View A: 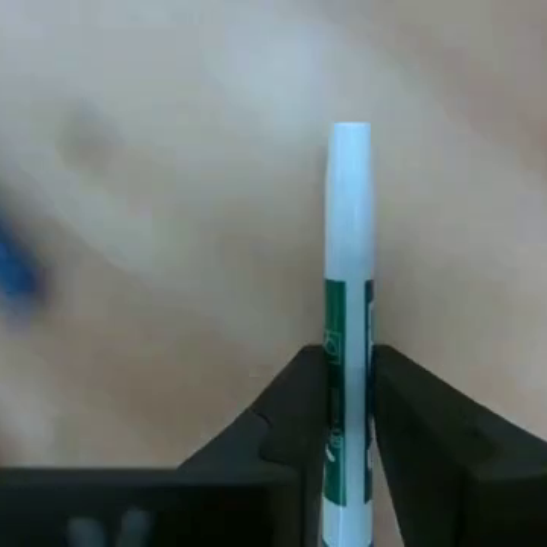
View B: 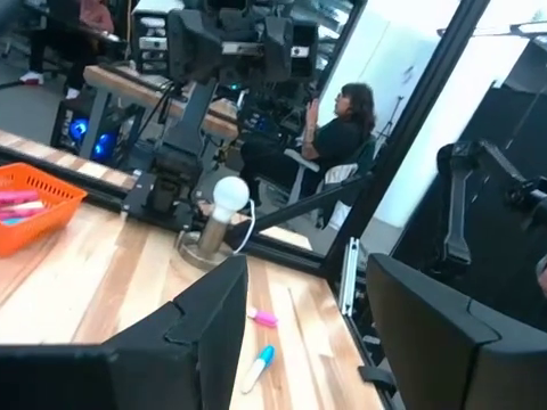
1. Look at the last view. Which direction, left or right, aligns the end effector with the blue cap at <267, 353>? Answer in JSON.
{"answer": "left"}
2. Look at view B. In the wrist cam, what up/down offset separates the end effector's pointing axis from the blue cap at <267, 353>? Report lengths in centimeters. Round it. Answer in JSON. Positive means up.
{"up_cm": -29}
